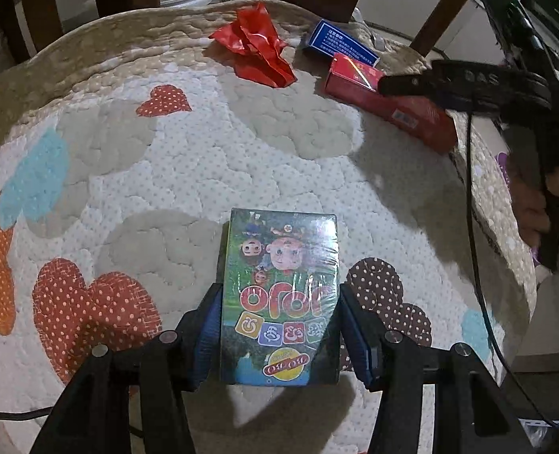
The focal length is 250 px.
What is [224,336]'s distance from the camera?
0.10 m

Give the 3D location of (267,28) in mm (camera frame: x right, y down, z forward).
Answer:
(-12, -183, 172)

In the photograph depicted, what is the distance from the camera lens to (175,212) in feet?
0.41

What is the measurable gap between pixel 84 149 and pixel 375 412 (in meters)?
0.26

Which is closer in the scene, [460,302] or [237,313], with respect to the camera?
[237,313]

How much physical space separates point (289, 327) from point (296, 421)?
0.06 meters

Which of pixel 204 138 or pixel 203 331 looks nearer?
pixel 203 331

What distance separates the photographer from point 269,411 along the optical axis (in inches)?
3.94

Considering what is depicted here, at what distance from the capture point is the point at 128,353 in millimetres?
65

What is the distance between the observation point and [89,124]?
13.4 cm

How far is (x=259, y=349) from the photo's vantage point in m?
0.10

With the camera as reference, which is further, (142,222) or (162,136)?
(162,136)

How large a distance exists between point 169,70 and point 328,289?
0.699 feet

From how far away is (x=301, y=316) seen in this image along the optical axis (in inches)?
4.02

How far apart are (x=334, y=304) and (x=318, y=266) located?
0.02m

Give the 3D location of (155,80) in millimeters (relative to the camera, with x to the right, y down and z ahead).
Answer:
(-104, -123, 161)

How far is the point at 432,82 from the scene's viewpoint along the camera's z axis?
125 mm

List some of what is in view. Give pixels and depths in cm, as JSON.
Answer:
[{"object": "crumpled red wrapper", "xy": [257, 42], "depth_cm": 17.2}, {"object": "round quilted cushion", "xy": [132, 151], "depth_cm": 13.3}, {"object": "shrink-wrapped cartoon card box", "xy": [279, 299], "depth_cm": 10.4}]
